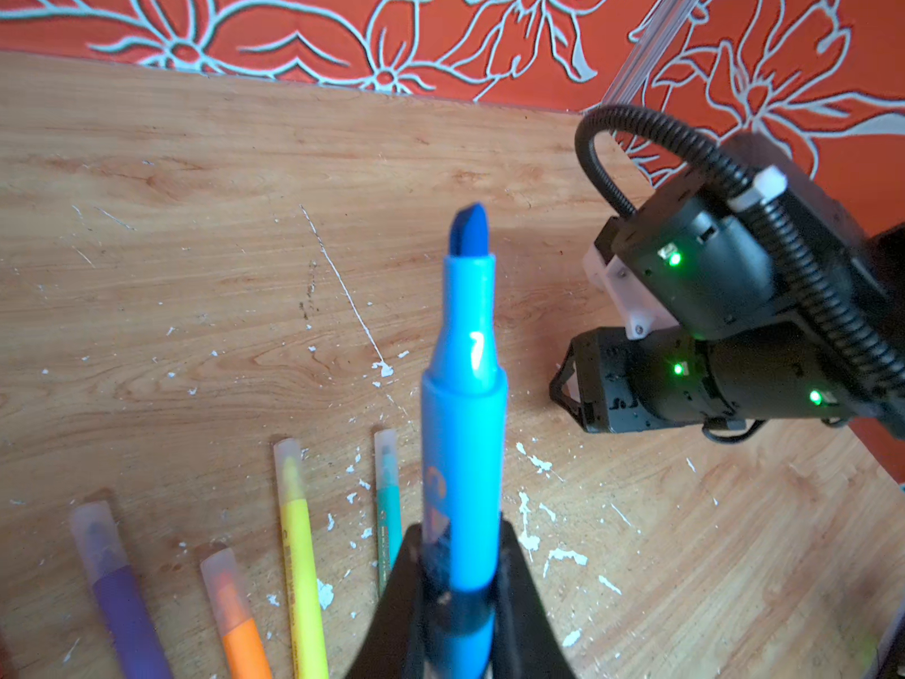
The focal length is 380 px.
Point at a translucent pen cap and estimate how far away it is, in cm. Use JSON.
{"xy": [94, 529], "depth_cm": 19.1}
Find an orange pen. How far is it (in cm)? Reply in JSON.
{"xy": [252, 654], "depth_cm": 18.7}
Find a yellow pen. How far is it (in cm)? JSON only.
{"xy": [301, 581], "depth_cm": 20.8}
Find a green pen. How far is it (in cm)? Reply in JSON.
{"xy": [388, 501], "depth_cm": 24.5}
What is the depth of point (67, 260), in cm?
26.2
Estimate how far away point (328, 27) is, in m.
0.43
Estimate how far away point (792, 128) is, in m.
0.54
